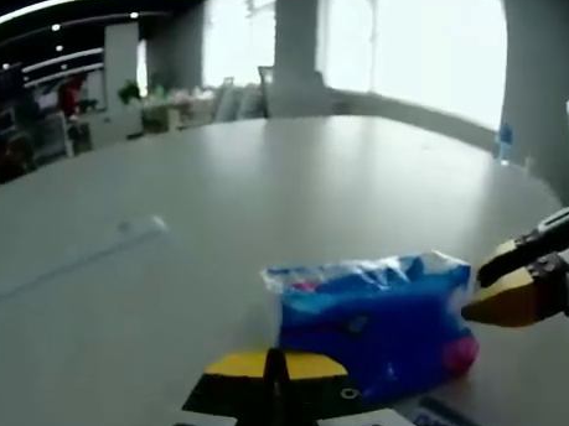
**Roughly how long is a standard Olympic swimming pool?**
50 metres

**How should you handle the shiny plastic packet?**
Grip it gently but firmly, since the soft wrapper could crumple, slip or tear.

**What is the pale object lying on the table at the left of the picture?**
It is a long, thin, whitish strip or stick.

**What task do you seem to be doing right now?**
I seem to be gripping or moving a soft packet on a table.

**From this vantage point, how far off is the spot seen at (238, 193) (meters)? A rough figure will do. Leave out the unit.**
0.34

